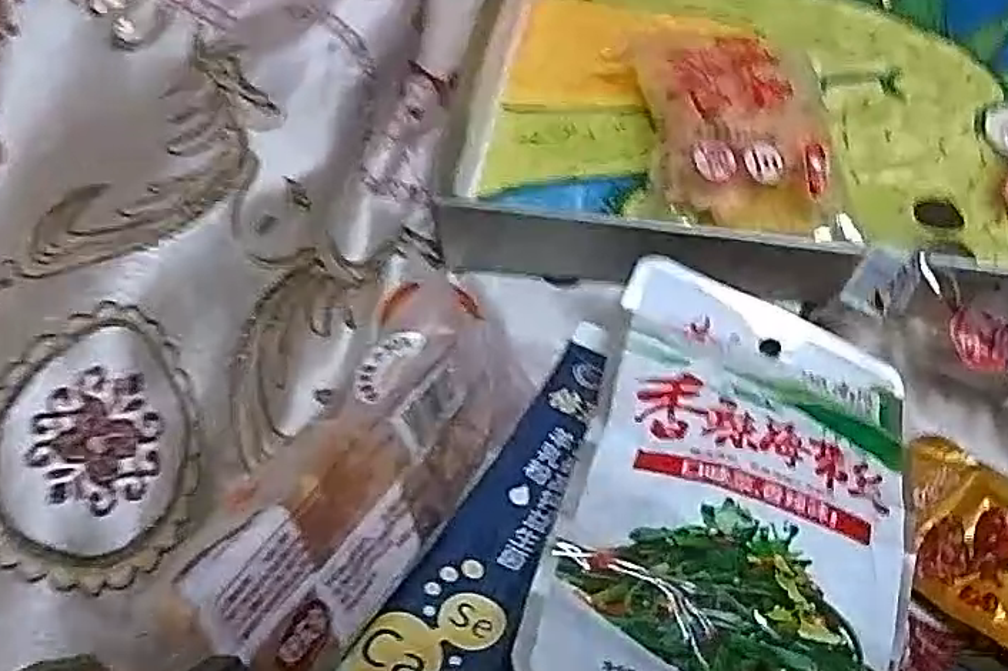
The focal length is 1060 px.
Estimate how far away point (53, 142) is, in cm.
32.9
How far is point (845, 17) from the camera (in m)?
0.461
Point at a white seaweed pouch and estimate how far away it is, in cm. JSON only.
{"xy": [723, 577], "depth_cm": 26.1}
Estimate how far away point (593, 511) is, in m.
0.263
